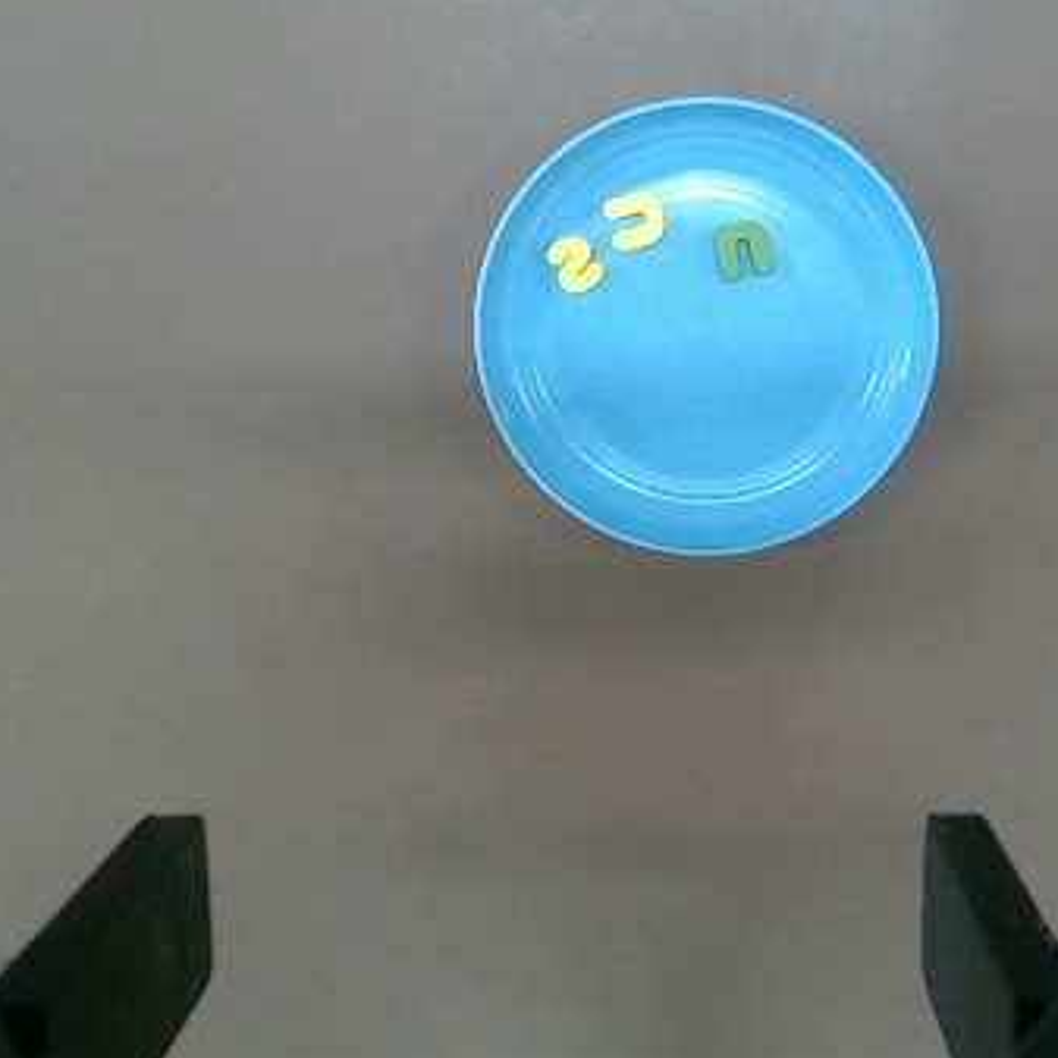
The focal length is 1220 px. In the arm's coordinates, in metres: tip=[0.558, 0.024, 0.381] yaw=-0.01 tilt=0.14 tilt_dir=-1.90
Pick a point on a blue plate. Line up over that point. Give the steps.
Blue plate: at (704, 287)
Spot straight below the gripper: (660, 332)
Gap right in the picture ≈ 0.020 m
Gap up in the picture ≈ 0.019 m
Picture right, in the arm's axes = (cos(yaw), sin(yaw)) = (cos(-0.01), sin(-0.01)) = (1.000, -0.010)
Picture up, in the arm's axes = (-sin(yaw), cos(yaw)) = (0.010, 1.000)
Move = gap right * picture right + gap up * picture up = 0.020 * (1.000, -0.010) + 0.019 * (0.010, 1.000) = (0.020, 0.019) m
Goal = tip + move = (0.558, 0.024) + (0.020, 0.019) = (0.578, 0.043) m
Length of the move = sqrt(0.020^2 + 0.019^2) = 0.028 m
Already lined up (within 0.02 m)? 0.028 >= 0.02, so no
